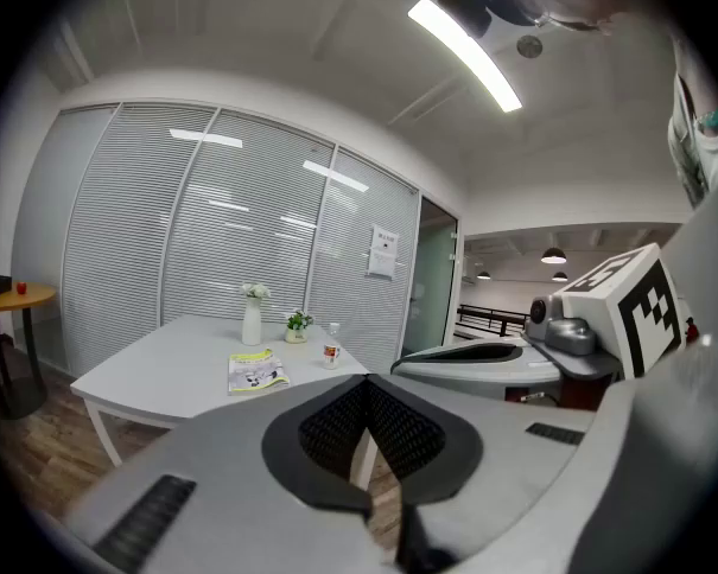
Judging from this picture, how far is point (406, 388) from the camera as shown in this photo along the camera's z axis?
0.09m

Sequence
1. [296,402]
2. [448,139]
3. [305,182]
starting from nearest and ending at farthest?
[296,402] < [305,182] < [448,139]

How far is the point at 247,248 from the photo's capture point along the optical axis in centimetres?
120.7

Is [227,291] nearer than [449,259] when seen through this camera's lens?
Yes

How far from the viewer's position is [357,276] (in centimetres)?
168.9

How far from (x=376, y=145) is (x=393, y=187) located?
1.753 ft

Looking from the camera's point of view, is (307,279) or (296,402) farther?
(307,279)

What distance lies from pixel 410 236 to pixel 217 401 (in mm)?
2101

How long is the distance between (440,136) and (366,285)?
9.054ft

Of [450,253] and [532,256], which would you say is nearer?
[450,253]

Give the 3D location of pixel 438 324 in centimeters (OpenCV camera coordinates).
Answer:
(118.1, 56.3, 250.0)

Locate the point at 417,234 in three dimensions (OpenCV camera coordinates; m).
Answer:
(0.697, -0.636, 2.035)

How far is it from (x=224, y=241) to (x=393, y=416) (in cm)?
149.7

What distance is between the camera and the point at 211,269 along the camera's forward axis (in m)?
1.09

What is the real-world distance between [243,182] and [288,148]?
50.0cm

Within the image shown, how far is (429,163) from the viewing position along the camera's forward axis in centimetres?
209.0

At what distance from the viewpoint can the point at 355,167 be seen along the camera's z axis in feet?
5.24

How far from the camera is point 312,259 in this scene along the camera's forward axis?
1446 millimetres

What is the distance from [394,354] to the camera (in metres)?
1.98

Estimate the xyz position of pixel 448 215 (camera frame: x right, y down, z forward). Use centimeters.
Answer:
(135.1, -109.7, 243.5)

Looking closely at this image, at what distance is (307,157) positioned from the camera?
1.36 meters

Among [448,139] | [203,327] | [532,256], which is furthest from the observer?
[532,256]

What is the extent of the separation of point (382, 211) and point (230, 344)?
173.2 centimetres
